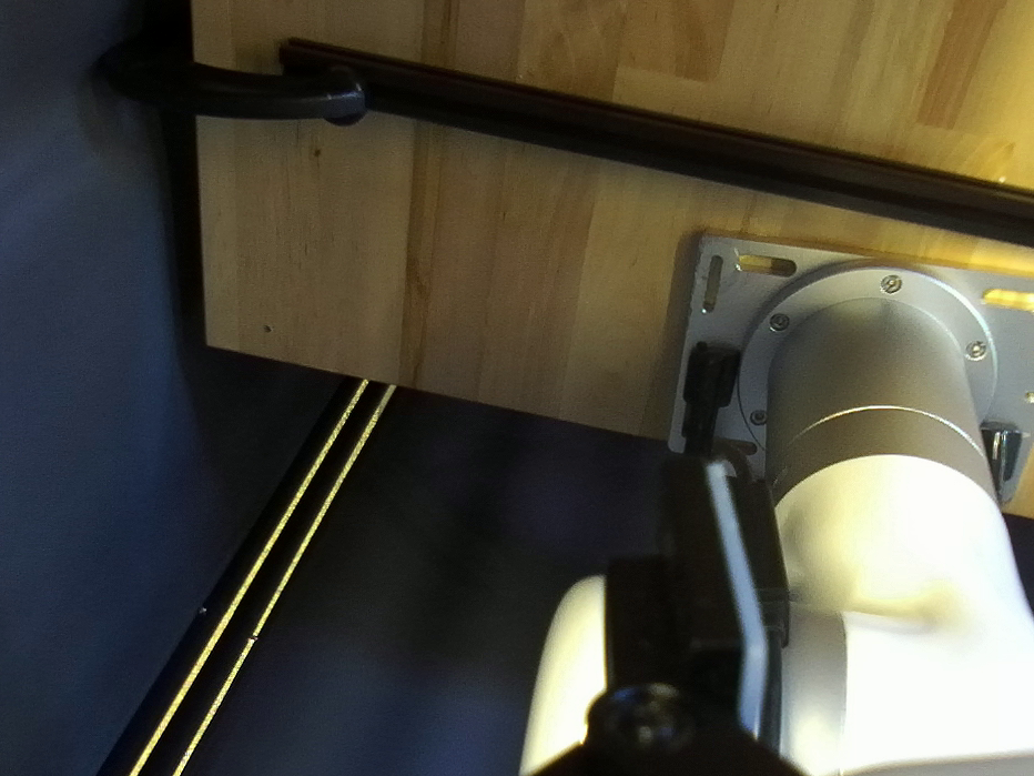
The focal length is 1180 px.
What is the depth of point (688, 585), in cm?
11.6
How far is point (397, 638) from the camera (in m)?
0.840
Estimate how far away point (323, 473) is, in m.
0.936
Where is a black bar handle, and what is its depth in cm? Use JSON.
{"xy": [154, 73], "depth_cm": 51.9}
